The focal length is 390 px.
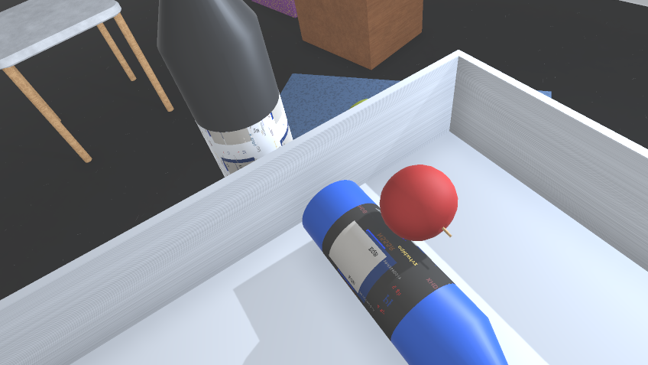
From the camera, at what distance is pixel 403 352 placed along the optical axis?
323 millimetres

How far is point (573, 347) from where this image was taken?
346 mm

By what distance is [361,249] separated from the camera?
1.178 ft

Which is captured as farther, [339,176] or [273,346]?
[339,176]

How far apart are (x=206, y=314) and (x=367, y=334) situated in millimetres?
172

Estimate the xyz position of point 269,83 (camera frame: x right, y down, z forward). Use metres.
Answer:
(-0.050, -0.091, 0.366)

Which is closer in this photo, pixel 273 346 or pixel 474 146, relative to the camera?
pixel 273 346

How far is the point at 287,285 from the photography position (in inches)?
16.83

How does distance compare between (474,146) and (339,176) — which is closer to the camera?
(339,176)

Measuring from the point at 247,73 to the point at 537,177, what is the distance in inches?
13.11

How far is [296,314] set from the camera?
0.405 meters

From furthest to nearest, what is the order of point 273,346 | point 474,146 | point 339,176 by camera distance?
point 474,146 > point 339,176 > point 273,346

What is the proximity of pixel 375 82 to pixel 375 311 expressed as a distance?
0.405 m

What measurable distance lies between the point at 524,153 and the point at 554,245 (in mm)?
104

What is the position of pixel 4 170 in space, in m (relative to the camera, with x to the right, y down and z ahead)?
(-1.299, -0.050, 1.622)

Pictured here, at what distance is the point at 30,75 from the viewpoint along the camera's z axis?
6.920 ft

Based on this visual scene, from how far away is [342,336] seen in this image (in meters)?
0.383

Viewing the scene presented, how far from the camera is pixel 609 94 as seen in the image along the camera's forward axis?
4.545 feet

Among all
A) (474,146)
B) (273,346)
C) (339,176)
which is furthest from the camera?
(474,146)

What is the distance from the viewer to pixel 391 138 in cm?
47.7

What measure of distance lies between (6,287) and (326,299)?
1311 millimetres

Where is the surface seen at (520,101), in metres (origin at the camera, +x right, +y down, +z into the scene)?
(0.204, -0.084, 0.407)

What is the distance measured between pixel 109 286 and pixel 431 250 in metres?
0.324
